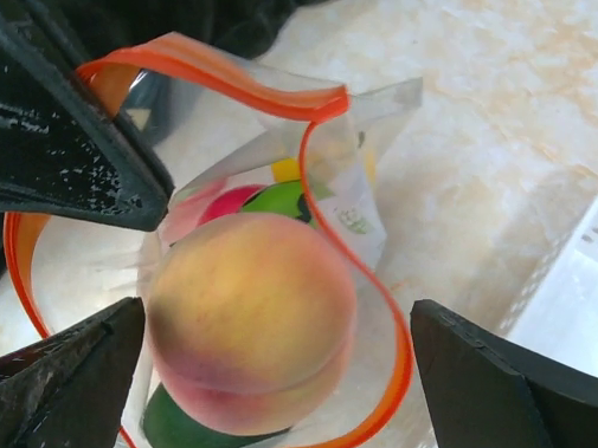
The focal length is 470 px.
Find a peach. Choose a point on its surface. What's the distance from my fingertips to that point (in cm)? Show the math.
Where the fingertips would meet: pixel (278, 305), depth ≈ 14.9 cm
Peach: pixel (251, 303), depth ≈ 14.6 cm
Forward = object depth − fingertip depth = 14.6 − 14.9 = -0.3 cm
Right of the fingertips ≈ -0.8 cm
Down from the fingertips ≈ -0.1 cm
Distance = √(forward² + right² + down²) = √((-0.3)² + (-0.8)² + (-0.1)²) = 0.9 cm
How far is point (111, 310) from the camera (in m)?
0.126
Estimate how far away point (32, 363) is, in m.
0.088
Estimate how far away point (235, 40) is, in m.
0.405
